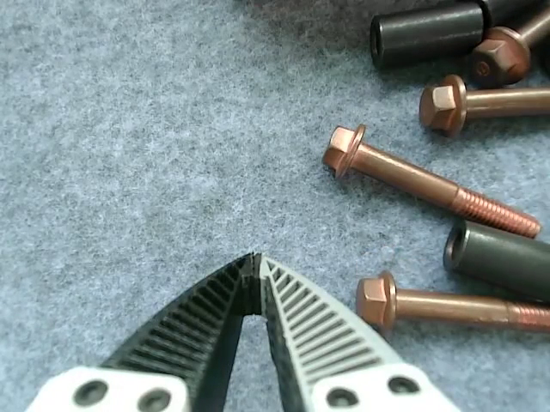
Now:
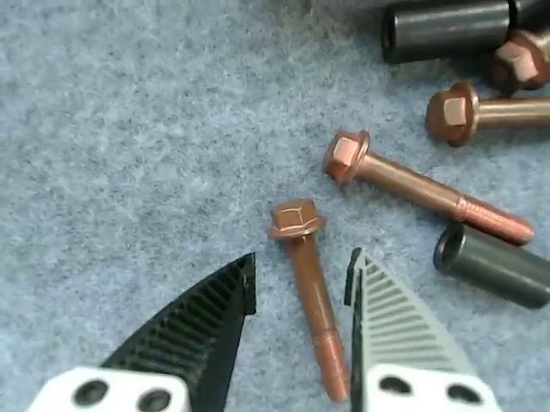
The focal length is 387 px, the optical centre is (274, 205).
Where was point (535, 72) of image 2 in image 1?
[516, 61]
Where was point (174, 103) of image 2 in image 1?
[184, 112]
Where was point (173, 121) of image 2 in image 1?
[182, 128]
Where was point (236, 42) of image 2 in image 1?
[241, 59]
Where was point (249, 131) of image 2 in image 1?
[252, 134]
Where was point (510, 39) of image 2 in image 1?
[488, 37]
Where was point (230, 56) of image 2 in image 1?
[236, 71]
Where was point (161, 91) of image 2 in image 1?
[173, 103]
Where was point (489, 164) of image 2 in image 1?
[487, 156]
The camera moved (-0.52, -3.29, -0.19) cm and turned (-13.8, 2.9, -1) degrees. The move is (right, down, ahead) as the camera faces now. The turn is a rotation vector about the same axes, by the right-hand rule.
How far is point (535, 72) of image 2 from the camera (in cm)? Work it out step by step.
Match in image 1: (516, 61)
Lens distortion: small
With the camera's turn undone = (516, 61) rotated by (13.8, -2.9, 1) degrees = (522, -46)
Shift in y = -46 − 72 = -118 px
Pixels from centre = -46 − 205 = -251 px
Depth = (focal length × move down − pixels from centre × move ahead) / shift = (387 × (-3.29) − (-251) × (-0.19)) / (-118) = (-1273.23 − 47.69) / (-118) = -1320.92 / (-118) = 11.2 cm
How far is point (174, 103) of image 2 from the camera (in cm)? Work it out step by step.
Match in image 1: (184, 112)
Lens distortion: small
With the camera's turn undone = (184, 112) rotated by (13.8, -2.9, 1) degrees = (156, 1)
Shift in y = 1 − 103 = -102 px
Pixels from centre = 1 − 205 = -204 px
Depth = (focal length × move down − pixels from centre × move ahead) / shift = (387 × (-3.29) − (-204) × (-0.19)) / (-102) = (-1273.23 − 38.76) / (-102) = -1311.99 / (-102) = 12.9 cm
